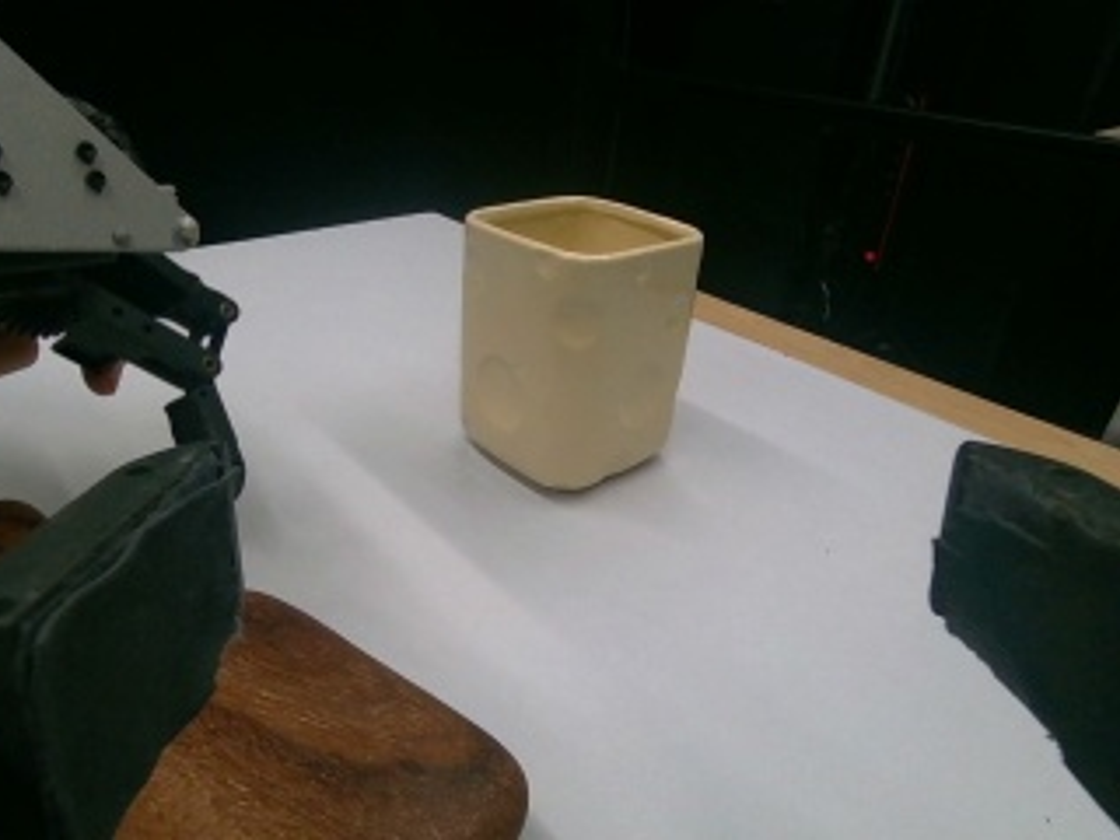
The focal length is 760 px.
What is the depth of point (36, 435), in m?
0.35
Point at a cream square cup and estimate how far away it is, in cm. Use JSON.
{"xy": [579, 264], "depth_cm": 27.9}
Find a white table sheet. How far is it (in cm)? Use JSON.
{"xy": [673, 624], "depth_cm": 27.1}
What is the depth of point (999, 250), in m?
1.50
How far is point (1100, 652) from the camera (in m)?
0.07
